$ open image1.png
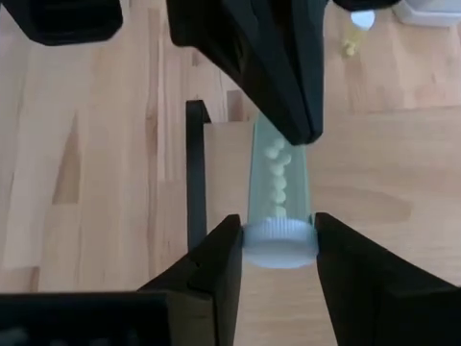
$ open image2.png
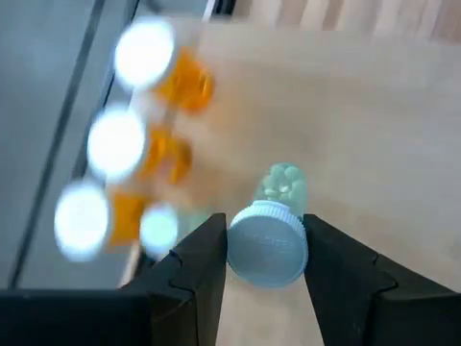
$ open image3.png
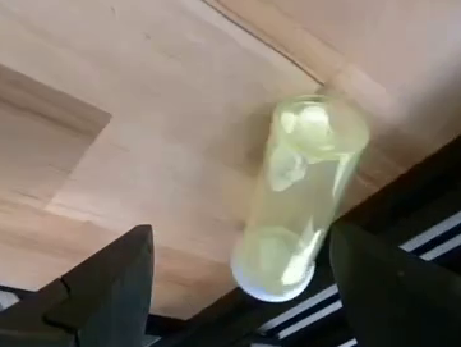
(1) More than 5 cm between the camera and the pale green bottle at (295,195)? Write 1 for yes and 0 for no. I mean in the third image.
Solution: 1
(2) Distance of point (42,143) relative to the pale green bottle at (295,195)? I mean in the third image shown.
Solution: Close to 6.7 cm.
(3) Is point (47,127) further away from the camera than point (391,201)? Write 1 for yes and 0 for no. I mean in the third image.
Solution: 0
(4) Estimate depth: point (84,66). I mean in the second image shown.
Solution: 170.9 cm, roughly.
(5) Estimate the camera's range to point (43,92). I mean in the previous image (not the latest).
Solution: Somewhere near 180.4 cm.
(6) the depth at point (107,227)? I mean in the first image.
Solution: Its depth is about 36.7 cm.
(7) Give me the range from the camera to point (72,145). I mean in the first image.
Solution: That's 39.8 cm.
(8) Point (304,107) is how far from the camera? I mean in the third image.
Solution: Its depth is about 10.2 cm.
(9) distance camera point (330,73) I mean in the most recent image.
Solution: It's about 9.6 cm away.
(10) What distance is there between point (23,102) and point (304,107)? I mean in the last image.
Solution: Estimated: 6.6 cm.
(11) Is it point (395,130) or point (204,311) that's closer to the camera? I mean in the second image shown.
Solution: Point (204,311) is nearer.
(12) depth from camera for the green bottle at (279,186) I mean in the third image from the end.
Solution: I'd say 10.2 cm.
